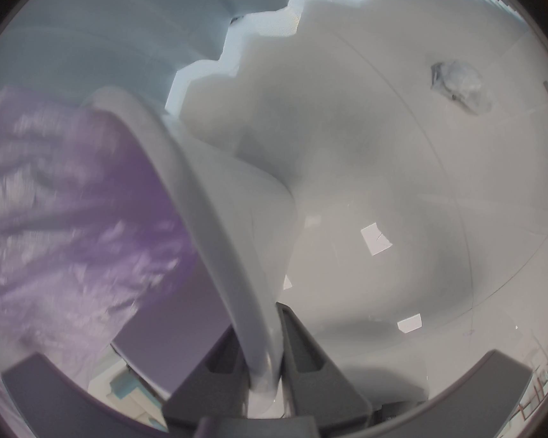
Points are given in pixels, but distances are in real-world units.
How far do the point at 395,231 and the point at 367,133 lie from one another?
0.524 feet

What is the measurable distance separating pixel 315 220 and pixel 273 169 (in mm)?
116

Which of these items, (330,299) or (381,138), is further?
(330,299)

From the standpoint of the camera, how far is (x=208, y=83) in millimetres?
309

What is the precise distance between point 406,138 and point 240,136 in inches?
11.40

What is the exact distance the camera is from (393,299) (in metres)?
0.247

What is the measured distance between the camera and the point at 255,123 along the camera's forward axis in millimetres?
288

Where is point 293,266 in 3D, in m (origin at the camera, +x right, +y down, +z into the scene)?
(0.038, 0.090, 0.304)

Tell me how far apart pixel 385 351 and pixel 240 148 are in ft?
1.721

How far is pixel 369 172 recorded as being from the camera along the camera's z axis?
0.236 m

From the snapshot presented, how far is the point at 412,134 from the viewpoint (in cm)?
20.0

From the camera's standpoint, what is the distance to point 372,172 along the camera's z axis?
23.5 centimetres

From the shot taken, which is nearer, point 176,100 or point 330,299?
point 330,299

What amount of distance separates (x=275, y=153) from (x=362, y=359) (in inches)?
18.81

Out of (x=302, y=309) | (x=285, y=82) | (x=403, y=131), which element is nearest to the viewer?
(x=403, y=131)

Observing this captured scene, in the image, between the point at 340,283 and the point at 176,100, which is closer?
the point at 340,283

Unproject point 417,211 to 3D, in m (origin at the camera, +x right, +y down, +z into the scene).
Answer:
(0.228, -0.014, 0.217)

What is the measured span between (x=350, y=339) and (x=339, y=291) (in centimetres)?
12.5

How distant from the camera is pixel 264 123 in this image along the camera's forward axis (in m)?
0.282

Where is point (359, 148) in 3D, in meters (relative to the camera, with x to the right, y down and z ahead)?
(0.135, -0.111, 0.235)

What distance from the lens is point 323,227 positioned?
276 millimetres

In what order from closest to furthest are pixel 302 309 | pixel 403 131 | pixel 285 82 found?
pixel 403 131 < pixel 285 82 < pixel 302 309

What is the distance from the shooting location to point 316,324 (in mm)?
309
